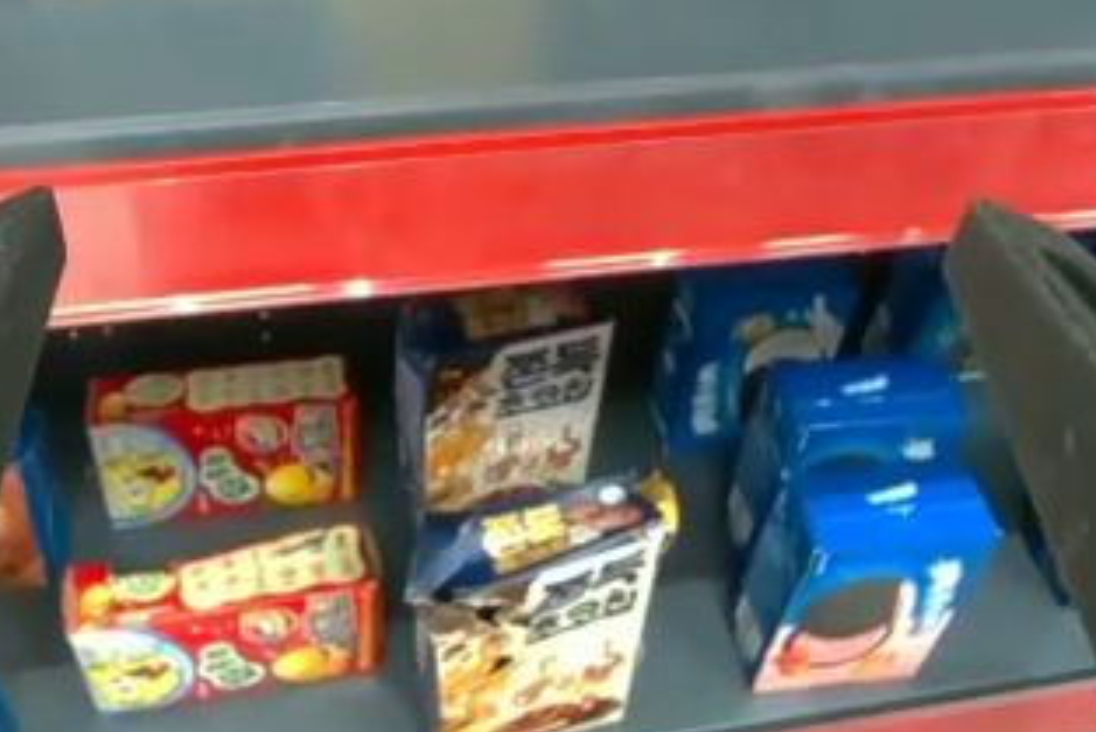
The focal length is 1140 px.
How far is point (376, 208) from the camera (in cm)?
28.4
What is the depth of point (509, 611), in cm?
49.2
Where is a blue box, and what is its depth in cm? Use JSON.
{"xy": [873, 548], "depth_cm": 53.2}
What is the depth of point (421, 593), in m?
0.474
